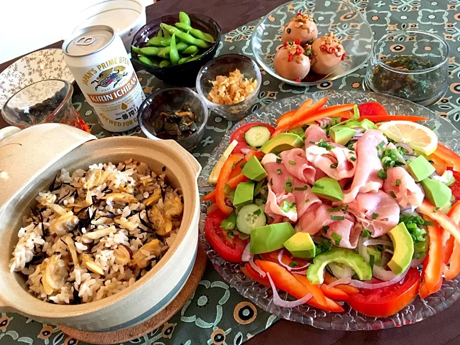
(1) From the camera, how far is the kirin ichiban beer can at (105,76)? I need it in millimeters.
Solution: It's 514 mm away.
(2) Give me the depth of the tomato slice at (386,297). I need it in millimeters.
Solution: 395 mm, roughly.
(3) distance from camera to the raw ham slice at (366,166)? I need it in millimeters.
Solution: About 429 mm from the camera.
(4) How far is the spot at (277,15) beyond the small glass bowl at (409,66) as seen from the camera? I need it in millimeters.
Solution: By about 129 mm.
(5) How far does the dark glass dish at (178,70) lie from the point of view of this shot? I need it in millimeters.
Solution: It's 598 mm away.
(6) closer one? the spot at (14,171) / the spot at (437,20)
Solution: The spot at (14,171) is the nearer one.
